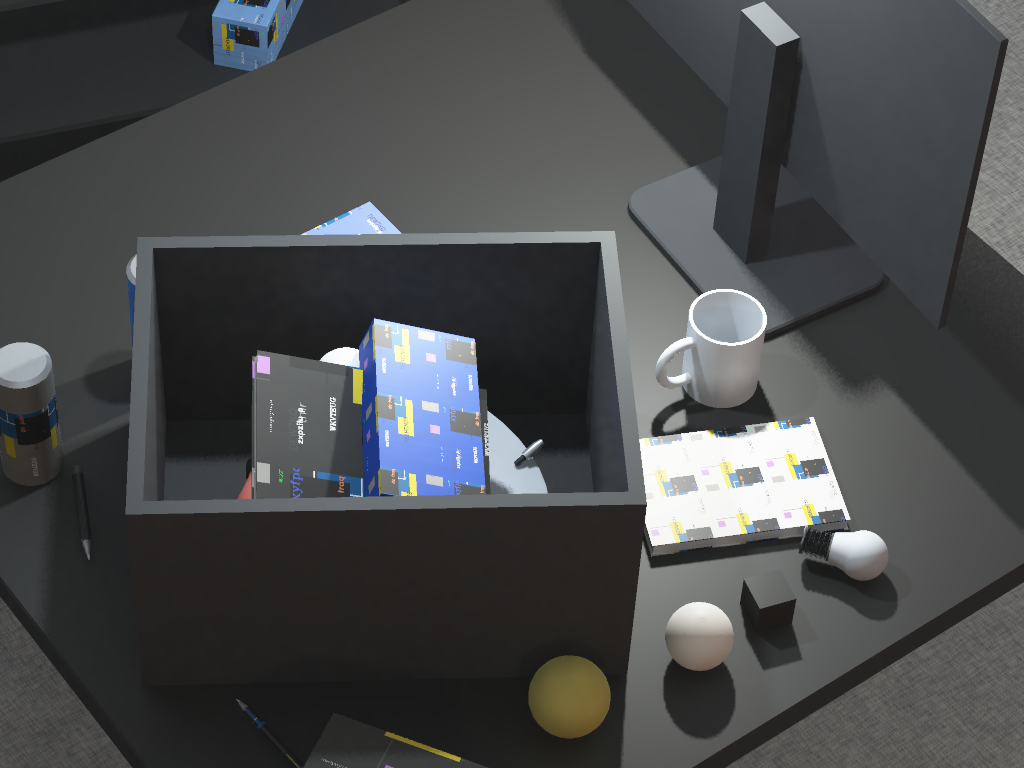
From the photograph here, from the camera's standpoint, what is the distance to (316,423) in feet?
7.428

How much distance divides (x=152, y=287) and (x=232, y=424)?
8.50 inches

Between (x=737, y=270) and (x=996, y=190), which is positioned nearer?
(x=737, y=270)

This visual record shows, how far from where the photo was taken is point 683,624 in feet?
7.583

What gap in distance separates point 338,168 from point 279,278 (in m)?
0.377

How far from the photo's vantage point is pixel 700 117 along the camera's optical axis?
9.200 ft

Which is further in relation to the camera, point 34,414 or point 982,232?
point 982,232

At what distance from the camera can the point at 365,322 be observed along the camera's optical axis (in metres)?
2.424

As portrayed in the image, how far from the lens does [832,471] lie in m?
2.479

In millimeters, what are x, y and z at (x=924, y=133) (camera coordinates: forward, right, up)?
(2347, 343, 209)

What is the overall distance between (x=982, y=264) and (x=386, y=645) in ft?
2.455

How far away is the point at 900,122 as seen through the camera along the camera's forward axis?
2373 mm

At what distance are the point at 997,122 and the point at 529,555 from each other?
179.6cm

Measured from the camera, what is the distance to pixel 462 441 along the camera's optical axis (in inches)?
88.83

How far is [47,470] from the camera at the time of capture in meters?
2.438

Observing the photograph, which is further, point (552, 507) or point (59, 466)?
point (59, 466)

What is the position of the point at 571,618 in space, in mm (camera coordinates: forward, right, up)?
(2278, 48, -190)

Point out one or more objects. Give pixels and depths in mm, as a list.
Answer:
- can (28, 415): 2378 mm
- ball (699, 636): 2304 mm
